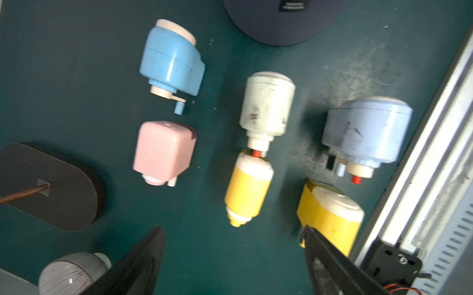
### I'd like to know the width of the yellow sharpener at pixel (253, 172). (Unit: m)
roughly 0.045 m

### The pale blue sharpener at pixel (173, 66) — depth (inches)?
About 7.7 in.

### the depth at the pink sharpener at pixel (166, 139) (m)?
Looks like 0.205 m.

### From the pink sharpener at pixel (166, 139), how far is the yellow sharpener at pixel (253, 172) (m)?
Straight line: 0.113 m.

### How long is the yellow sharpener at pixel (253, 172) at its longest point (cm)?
close to 9.0 cm

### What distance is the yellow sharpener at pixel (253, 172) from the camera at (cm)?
Maybe 19.0 cm.

